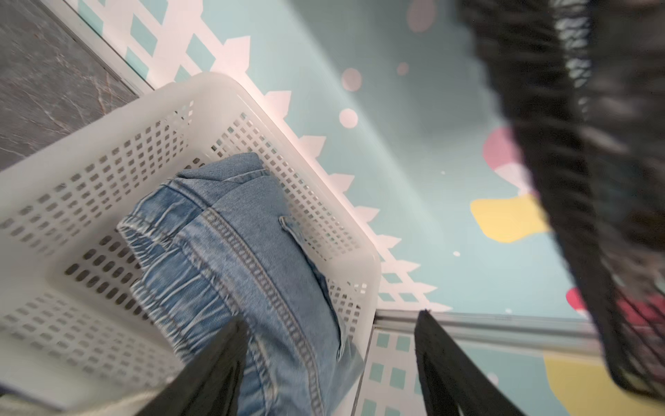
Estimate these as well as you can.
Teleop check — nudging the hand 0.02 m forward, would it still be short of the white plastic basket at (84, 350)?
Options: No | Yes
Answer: Yes
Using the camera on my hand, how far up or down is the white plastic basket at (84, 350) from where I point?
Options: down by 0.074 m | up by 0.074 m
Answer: down by 0.074 m
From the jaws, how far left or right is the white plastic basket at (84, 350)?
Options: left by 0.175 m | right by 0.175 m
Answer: left by 0.175 m
